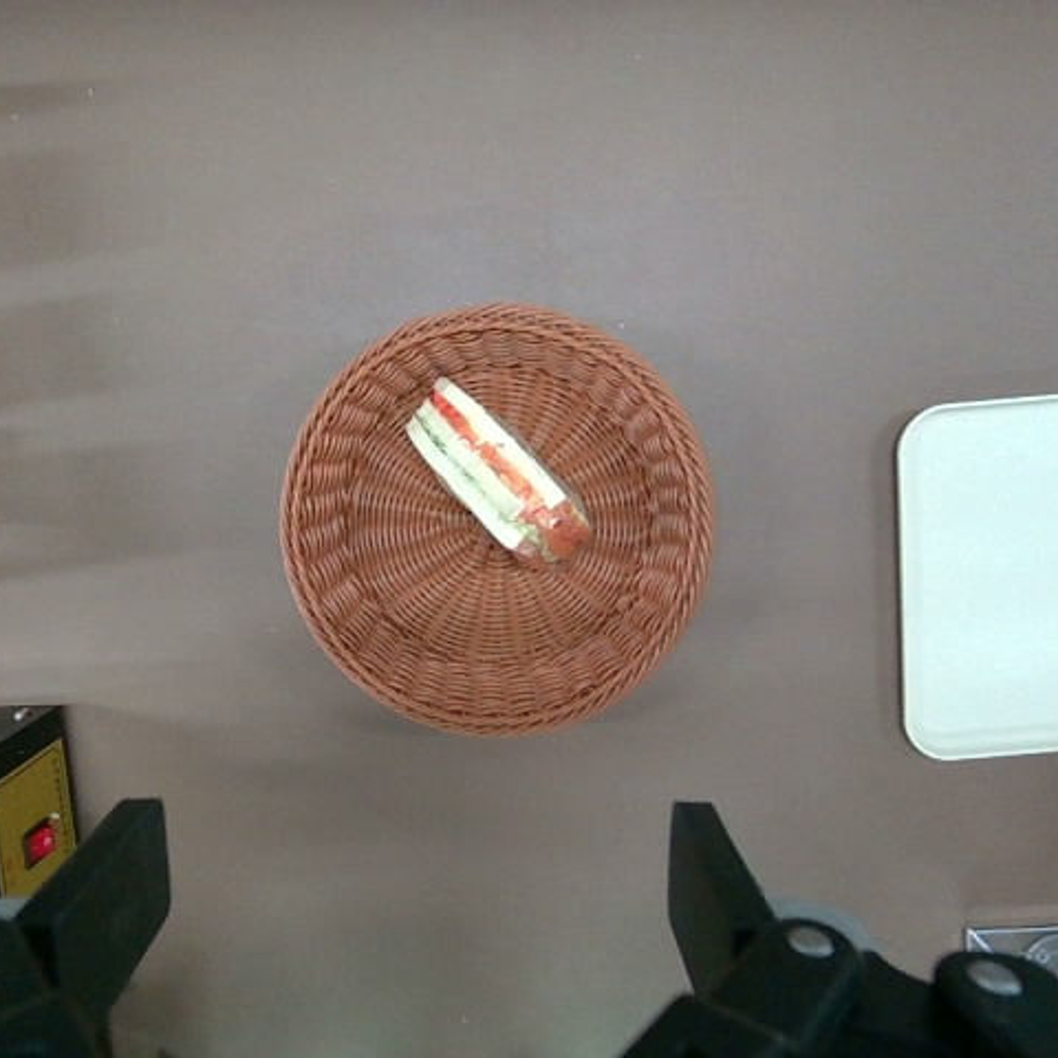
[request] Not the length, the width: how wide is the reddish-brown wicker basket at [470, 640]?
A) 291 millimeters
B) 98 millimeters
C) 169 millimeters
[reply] A
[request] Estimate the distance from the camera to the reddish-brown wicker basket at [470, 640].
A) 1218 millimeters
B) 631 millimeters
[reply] B
